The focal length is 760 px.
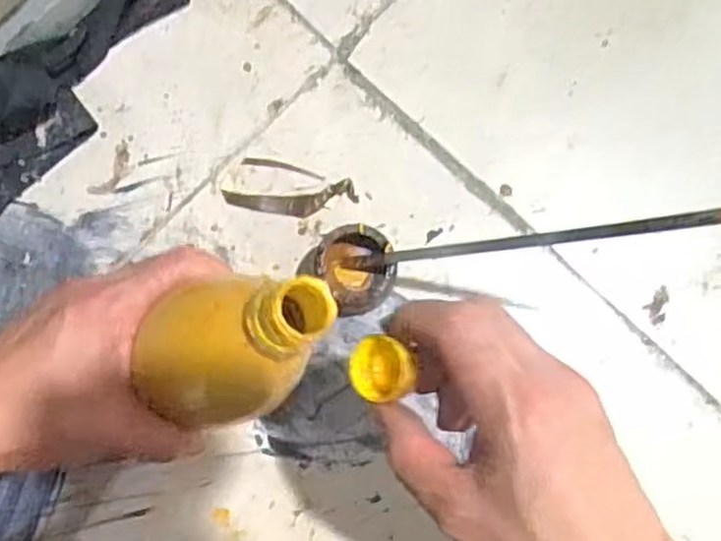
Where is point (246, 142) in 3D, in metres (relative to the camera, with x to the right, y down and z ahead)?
(-0.086, -0.096, 0.570)

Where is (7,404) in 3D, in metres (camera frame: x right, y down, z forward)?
(-0.157, 0.060, 0.337)

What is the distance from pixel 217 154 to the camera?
56.8 cm

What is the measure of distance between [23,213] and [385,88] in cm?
28.5

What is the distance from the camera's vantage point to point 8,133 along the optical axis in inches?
21.87

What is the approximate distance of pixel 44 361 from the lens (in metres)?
0.347

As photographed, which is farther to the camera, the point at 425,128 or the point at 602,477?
the point at 425,128

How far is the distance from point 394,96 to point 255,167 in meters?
0.117

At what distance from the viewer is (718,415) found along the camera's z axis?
1.738 feet

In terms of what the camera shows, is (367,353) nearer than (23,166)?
Yes

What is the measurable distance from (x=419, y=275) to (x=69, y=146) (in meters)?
0.278

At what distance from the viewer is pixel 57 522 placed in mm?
533

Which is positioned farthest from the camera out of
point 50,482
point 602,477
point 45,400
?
point 50,482

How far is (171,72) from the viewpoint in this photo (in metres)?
0.578

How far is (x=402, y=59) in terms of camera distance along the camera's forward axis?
1.883ft

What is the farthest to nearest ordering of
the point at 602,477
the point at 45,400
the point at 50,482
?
the point at 50,482 → the point at 45,400 → the point at 602,477

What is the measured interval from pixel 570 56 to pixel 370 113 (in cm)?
15.6

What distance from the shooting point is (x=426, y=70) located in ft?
1.875

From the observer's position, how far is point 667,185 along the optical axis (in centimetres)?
53.2

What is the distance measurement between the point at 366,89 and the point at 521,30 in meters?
0.124

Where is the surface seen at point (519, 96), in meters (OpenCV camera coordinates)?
(0.118, -0.129, 0.565)

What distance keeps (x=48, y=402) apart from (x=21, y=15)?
30.6 centimetres

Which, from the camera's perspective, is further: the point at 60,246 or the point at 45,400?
the point at 60,246
